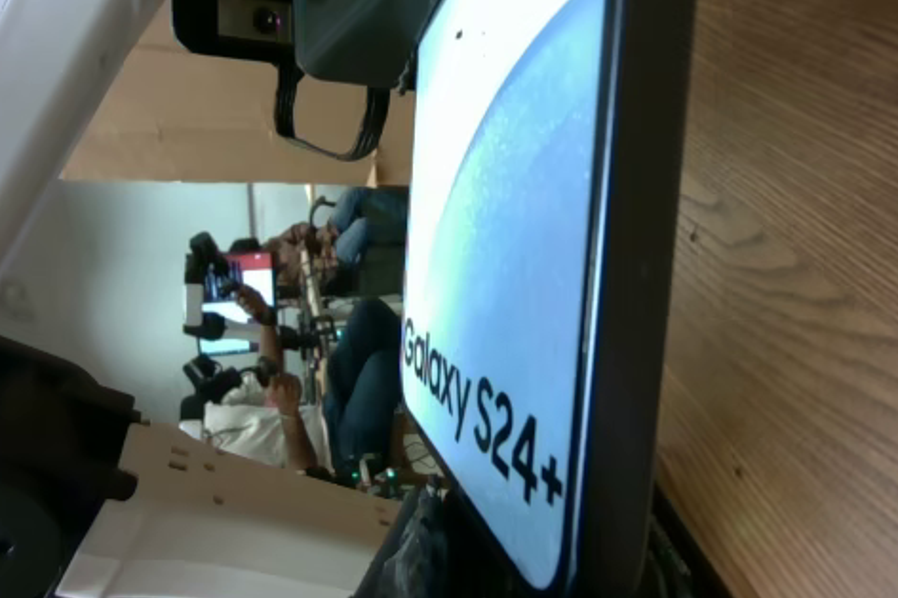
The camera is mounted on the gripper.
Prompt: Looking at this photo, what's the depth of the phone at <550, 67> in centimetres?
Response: 7.1 cm

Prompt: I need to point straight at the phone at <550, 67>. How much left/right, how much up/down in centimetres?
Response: Right: 0.8 cm; up: 6.5 cm

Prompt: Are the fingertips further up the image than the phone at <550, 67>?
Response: No

